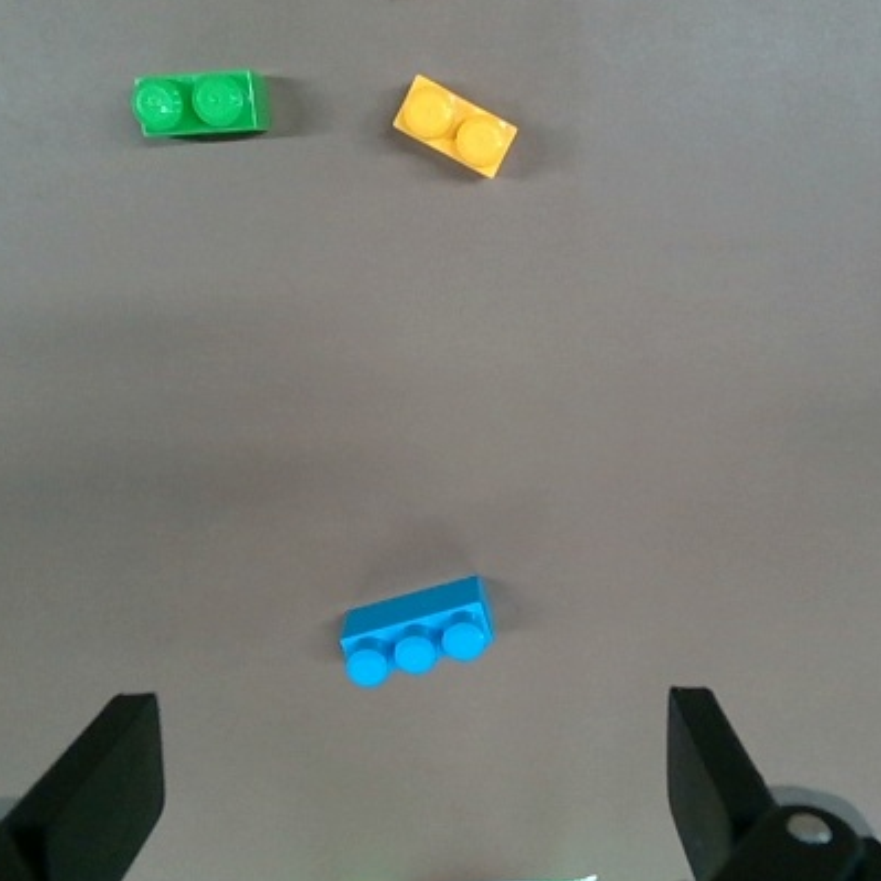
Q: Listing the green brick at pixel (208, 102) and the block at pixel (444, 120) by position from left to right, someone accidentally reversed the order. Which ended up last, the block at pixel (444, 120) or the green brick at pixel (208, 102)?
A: the green brick
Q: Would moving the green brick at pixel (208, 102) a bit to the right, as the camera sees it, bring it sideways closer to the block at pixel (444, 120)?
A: yes
